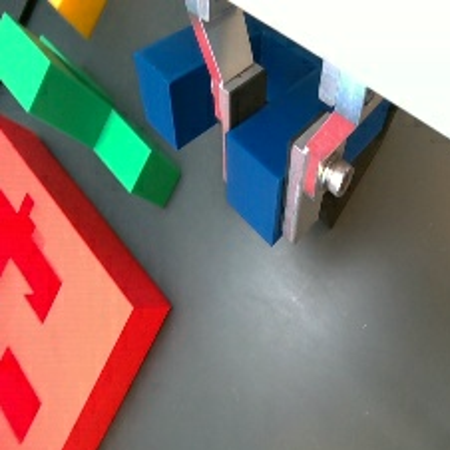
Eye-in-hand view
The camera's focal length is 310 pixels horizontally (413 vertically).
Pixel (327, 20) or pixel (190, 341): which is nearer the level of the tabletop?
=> pixel (190, 341)
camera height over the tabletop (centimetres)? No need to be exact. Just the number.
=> 24
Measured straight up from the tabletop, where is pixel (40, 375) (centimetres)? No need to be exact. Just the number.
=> 5
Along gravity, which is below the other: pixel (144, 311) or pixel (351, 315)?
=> pixel (351, 315)
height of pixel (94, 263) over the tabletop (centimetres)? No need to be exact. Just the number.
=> 5
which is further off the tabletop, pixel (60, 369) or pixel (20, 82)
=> pixel (20, 82)
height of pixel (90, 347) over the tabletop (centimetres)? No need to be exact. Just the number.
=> 5
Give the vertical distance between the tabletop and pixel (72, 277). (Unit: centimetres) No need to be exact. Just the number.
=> 5
